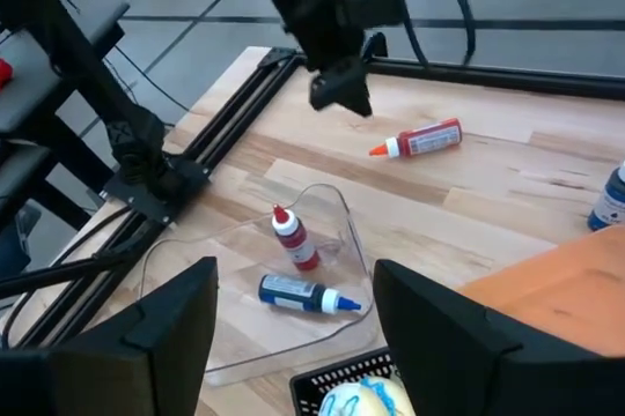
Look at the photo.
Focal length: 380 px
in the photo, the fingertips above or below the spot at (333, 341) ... above
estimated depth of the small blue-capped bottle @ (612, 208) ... 360 mm
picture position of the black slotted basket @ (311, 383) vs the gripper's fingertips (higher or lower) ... lower
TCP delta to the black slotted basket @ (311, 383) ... 38 mm to the right; 233 mm down; 189 mm forward
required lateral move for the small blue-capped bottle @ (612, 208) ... right
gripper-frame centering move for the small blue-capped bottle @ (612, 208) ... 328 mm to the right; 69 mm down
